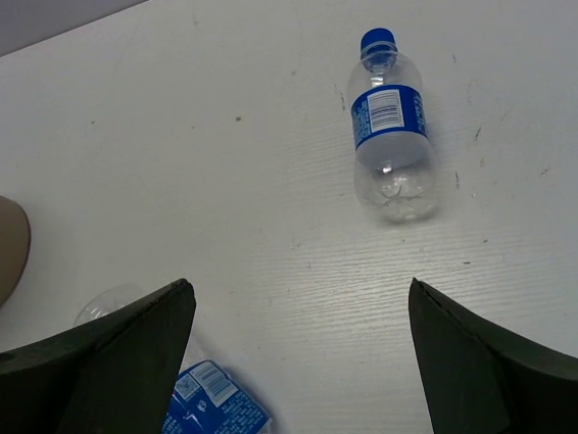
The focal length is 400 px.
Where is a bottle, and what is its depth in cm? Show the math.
Position in the image: (395, 157)
Opposite edges: (384, 29), (399, 220)
Span in the image = sqrt((399 - 384)^2 + (220 - 29)^2) = 192 px
True span: about 16.3 cm
Distance from the camera = focal length * true span / span in the image = 400 * 16.3 / 192 = 34.0 cm
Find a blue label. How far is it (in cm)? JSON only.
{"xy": [213, 418], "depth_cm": 28.0}
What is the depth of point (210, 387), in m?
0.29
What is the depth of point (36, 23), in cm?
53.8
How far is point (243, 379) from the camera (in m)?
0.34
